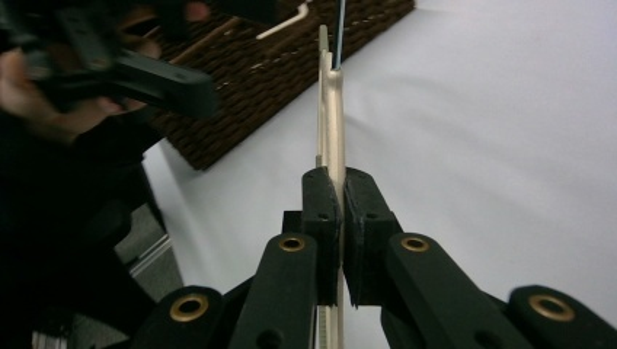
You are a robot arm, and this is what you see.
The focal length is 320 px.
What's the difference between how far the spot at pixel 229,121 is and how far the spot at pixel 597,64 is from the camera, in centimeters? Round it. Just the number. 13
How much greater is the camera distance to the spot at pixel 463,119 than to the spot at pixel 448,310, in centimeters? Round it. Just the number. 22
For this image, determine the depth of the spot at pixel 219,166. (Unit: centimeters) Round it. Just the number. 39
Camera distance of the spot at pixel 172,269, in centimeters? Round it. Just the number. 144
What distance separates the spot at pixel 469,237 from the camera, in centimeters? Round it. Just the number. 21
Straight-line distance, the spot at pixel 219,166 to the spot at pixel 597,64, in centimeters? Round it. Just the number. 38
